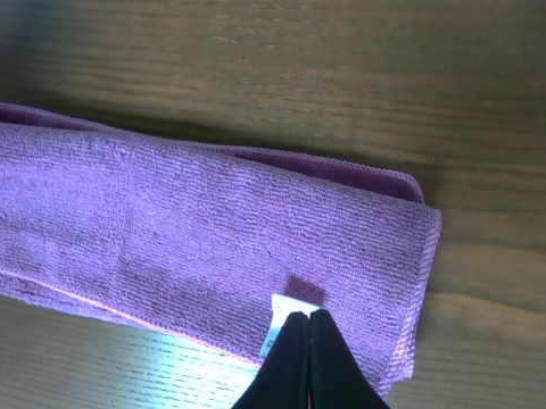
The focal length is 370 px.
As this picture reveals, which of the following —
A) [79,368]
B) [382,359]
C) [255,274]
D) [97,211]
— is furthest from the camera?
[79,368]

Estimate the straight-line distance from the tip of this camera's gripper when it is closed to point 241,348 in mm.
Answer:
82

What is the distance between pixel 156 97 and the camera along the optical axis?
0.213m

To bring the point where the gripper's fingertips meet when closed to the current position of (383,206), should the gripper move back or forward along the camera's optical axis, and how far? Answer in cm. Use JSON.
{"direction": "forward", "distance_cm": 6.0}

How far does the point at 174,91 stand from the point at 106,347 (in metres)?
0.151

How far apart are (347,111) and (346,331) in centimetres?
10.8

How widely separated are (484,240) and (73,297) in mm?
214

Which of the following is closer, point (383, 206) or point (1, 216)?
point (383, 206)

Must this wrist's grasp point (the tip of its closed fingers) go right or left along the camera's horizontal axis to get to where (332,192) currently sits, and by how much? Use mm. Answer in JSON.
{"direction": "right", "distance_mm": 18}

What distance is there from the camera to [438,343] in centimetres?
17.9

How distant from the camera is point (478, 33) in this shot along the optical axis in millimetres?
175

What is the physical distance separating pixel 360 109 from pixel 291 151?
4.2cm

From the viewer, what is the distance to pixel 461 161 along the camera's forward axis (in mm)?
176

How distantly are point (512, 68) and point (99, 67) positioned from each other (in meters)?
0.224

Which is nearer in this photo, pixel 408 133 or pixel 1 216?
pixel 408 133

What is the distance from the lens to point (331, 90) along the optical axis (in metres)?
0.191

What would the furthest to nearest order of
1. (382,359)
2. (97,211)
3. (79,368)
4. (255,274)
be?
(79,368), (97,211), (255,274), (382,359)

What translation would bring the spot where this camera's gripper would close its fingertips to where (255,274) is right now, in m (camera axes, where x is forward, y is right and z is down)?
(0.078, -0.016, -0.002)

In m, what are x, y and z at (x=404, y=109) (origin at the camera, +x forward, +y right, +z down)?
(0.183, 0.067, -0.048)

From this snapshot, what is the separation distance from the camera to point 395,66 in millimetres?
184

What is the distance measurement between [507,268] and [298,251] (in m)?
0.105

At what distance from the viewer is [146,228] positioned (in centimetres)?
19.1

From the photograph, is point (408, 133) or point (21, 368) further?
point (21, 368)

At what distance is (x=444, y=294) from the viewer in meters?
0.178

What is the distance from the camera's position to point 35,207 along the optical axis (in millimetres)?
205

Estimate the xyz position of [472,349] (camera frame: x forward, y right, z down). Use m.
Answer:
(0.175, 0.099, 0.072)

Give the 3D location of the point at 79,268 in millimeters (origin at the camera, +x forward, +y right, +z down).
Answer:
(198, -99, 33)
